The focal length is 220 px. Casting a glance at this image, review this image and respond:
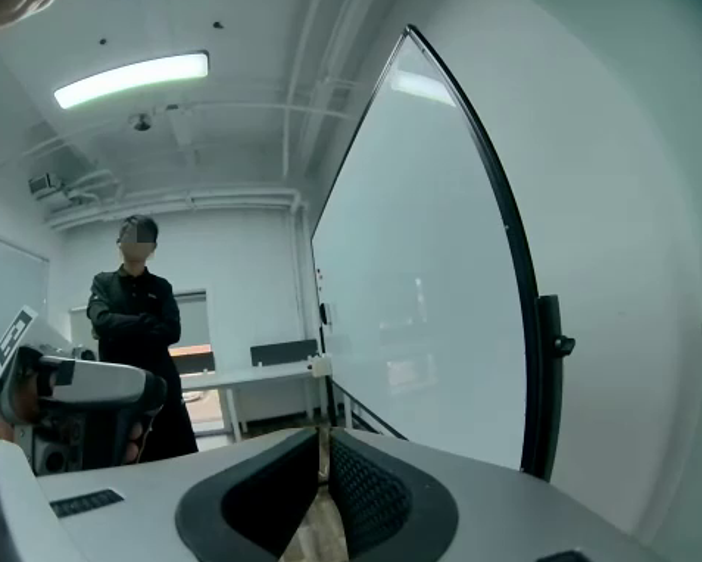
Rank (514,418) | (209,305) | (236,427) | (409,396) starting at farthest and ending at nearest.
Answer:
(209,305), (236,427), (409,396), (514,418)

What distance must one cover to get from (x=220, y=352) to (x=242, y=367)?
1.031 feet

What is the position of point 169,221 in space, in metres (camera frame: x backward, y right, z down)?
(-2.363, -2.304, -0.862)

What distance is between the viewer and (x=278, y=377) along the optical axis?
188.0cm

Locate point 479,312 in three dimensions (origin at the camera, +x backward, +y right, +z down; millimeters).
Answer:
(-323, 201, 44)

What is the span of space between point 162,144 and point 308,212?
86.07 inches

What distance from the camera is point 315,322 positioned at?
2.744m

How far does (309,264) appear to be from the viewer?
9.566ft

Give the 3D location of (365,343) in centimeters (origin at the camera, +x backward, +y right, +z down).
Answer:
(-72.6, 5.1, 20.9)

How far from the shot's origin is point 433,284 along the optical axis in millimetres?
420

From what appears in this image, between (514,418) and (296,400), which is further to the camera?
(296,400)

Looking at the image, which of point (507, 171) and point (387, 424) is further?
point (387, 424)

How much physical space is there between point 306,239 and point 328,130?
144.0 cm

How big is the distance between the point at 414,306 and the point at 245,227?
9.281 feet

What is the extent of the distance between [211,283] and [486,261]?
2.814m

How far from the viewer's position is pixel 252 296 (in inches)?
100.30

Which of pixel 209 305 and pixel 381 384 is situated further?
pixel 209 305

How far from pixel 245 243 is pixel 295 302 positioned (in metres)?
1.007

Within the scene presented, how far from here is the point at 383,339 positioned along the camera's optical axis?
0.613 m

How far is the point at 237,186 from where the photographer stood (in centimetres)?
256.5

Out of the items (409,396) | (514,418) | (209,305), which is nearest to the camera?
(514,418)

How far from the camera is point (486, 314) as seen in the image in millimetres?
310

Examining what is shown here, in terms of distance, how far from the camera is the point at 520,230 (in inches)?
9.98
